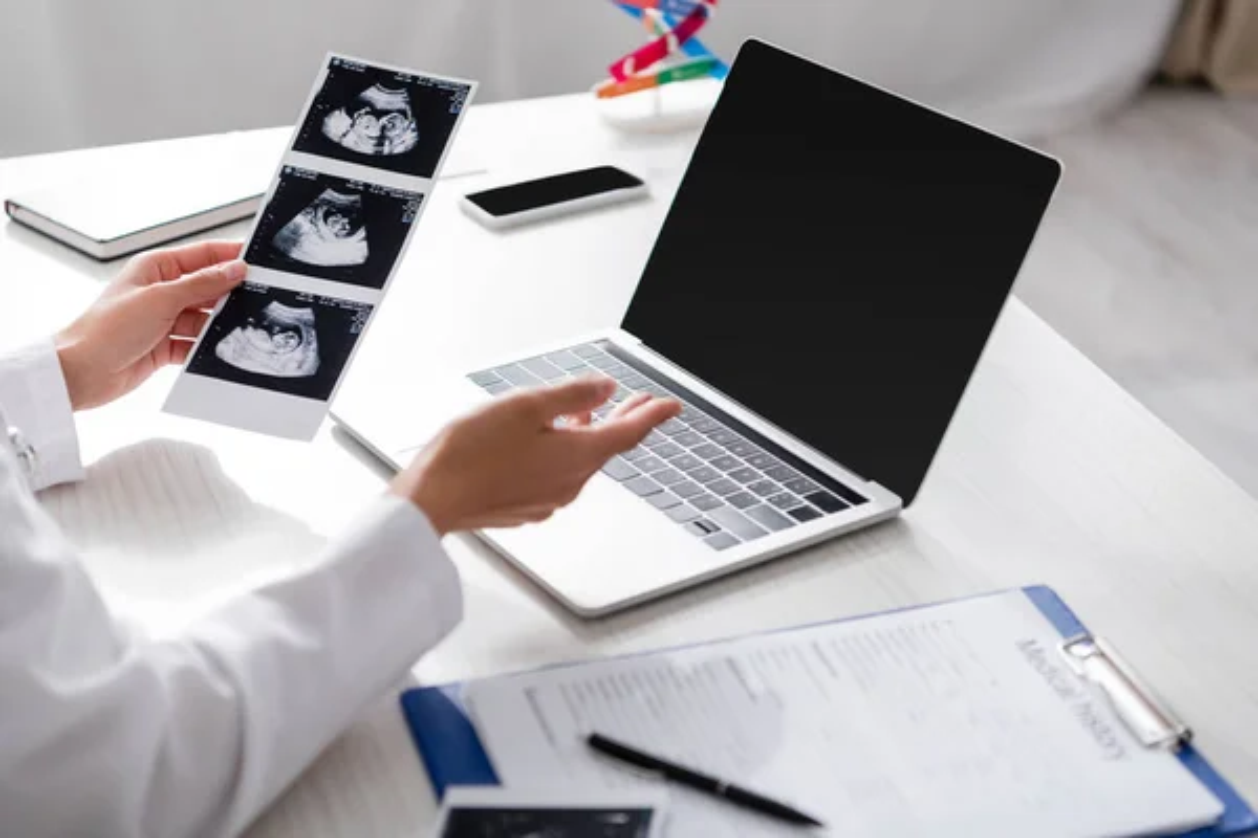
Quick check: how far is the laptop keyboard at (690, 455) from the ultrasound scan photo at (282, 340)?
=> approximately 0.25 m
Am I right that the laptop is closer to the camera than the black pen, or not? (yes/no)
=> no
Given the white smartphone and the ultrasound scan photo at (282, 340), return the one closer to the camera.
=> the ultrasound scan photo
Is it the case that the spot at pixel (1131, 545) lies farther from the camera than the spot at pixel (40, 258)? (yes/no)
=> no
how far away is the laptop keyboard from the camera in this shot
=> approximately 1.46 m
